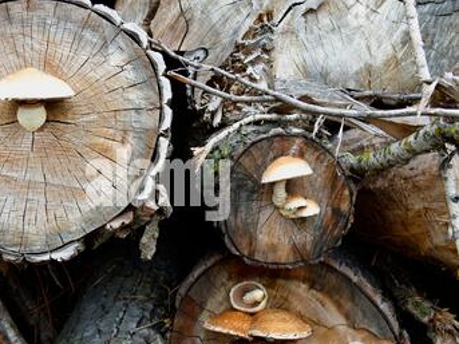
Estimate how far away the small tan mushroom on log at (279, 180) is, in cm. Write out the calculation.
Edges: (308, 162), (272, 201)
True span ≈ 18.9 cm
Apparent span = √((308 - 272)² + (201 - 162)²) = 53 px
Focal length ≈ 680 px
Depth = focal length · true span / apparent span = 680 · 18.9 / 53 = 242.5 cm
